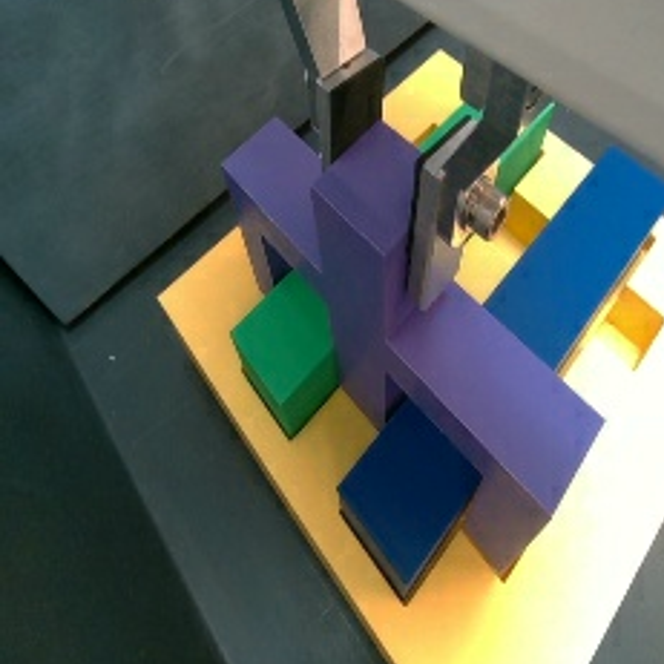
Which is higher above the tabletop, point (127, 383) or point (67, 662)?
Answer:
point (67, 662)
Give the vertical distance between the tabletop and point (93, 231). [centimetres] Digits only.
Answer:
2.8
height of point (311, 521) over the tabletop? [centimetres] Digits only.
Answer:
5.2
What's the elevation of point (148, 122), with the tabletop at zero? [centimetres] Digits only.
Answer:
4.9
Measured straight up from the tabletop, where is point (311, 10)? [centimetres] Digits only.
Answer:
18.1
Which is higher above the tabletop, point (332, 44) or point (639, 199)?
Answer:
point (332, 44)
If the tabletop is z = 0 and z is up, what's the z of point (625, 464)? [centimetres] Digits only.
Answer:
5.3
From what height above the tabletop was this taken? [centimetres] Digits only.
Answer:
24.8
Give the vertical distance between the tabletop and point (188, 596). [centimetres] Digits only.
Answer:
0.0
